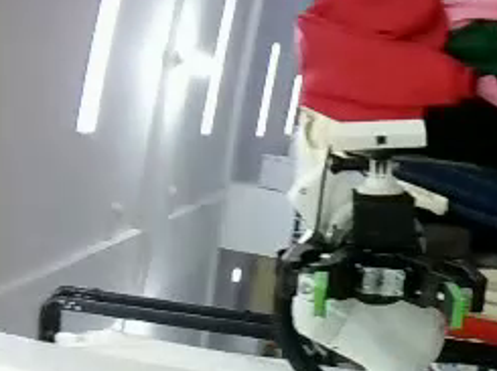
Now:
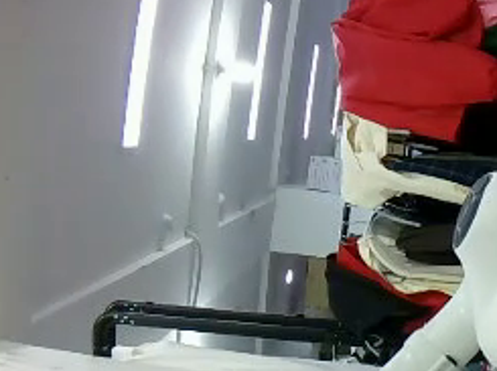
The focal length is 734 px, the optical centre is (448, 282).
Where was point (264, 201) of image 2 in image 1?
[215, 197]
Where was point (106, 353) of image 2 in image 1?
[51, 339]
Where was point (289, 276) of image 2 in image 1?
[235, 274]
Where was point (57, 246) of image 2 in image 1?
[7, 229]
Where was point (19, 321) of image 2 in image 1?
out of view
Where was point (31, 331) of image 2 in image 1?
out of view
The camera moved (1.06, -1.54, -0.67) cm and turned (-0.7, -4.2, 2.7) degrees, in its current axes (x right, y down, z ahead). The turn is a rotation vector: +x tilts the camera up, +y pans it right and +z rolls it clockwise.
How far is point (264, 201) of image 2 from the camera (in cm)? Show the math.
Same point in image 1: (215, 197)
Lens distortion: too large to triangulate
Depth: about 567.5 cm
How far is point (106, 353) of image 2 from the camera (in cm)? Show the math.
Same point in image 1: (51, 339)
Lens distortion: too large to triangulate
Depth: about 212.7 cm
